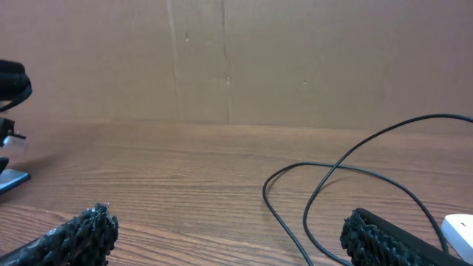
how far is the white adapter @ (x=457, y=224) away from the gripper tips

13.0 in

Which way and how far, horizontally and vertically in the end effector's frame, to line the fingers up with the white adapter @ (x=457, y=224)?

right by 10.3 in and down by 5.7 in

